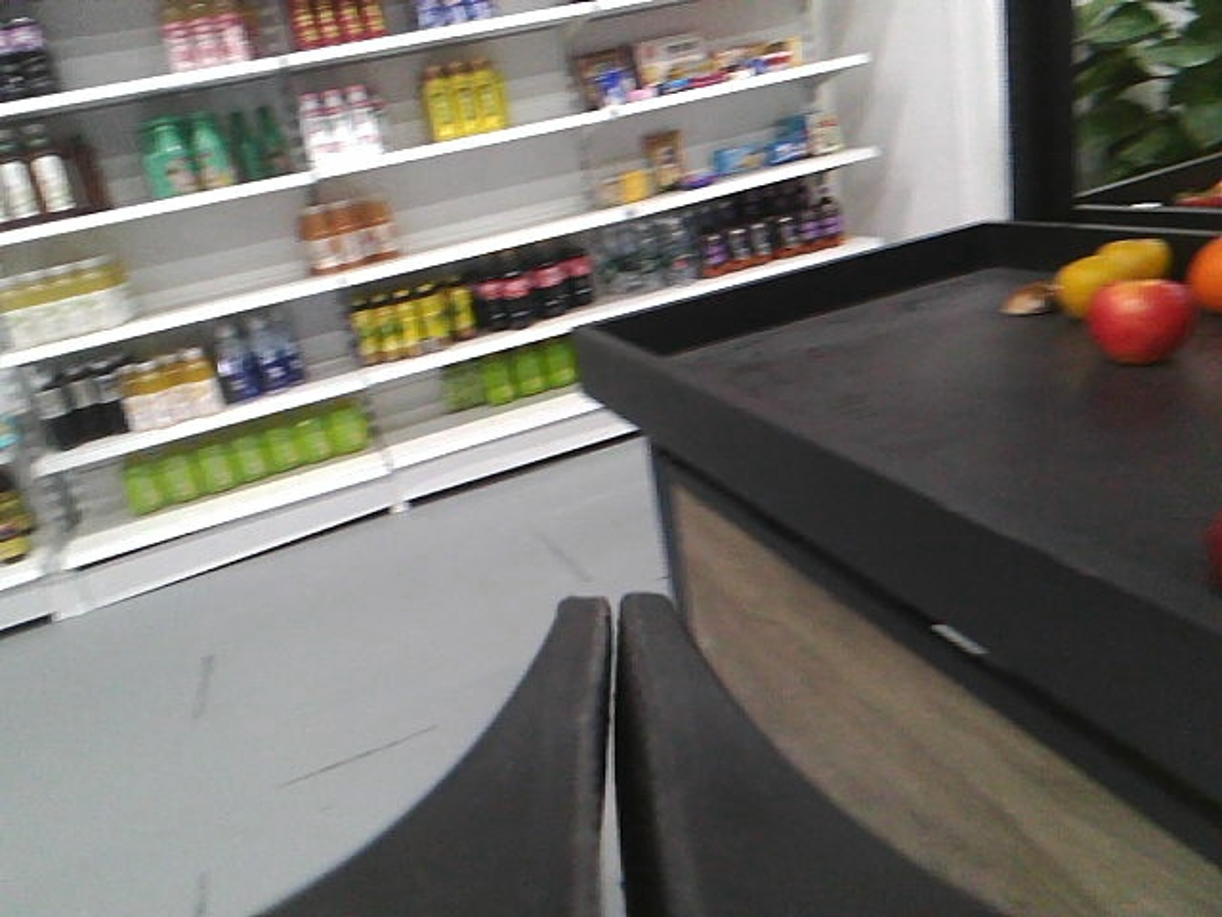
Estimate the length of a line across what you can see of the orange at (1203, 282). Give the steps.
Physical span ~ 6.8 cm
Edges: (1203, 247), (1203, 306)
Span in pixels = 306 - 247 = 59 px
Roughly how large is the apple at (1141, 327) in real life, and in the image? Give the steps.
Physical span ~ 8.6 cm
Edges: (1141, 279), (1141, 363)
Span in pixels = 363 - 279 = 84 px
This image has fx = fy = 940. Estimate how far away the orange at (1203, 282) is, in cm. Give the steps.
Distance from the camera = focal length * physical span / span in pixels = 940 * 6.8 / 59 = 108.3 cm
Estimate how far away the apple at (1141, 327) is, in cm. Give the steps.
Distance from the camera = focal length * physical span / span in pixels = 940 * 8.6 / 84 = 96.2 cm
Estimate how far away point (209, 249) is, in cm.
284.4
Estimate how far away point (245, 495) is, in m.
2.789
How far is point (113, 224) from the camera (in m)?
2.724
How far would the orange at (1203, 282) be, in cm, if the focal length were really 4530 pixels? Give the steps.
Distance from the camera = focal length * physical span / span in pixels = 4530 * 6.8 / 59 = 522.1 cm
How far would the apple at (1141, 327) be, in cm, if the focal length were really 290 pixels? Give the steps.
Distance from the camera = focal length * physical span / span in pixels = 290 * 8.6 / 84 = 29.7 cm
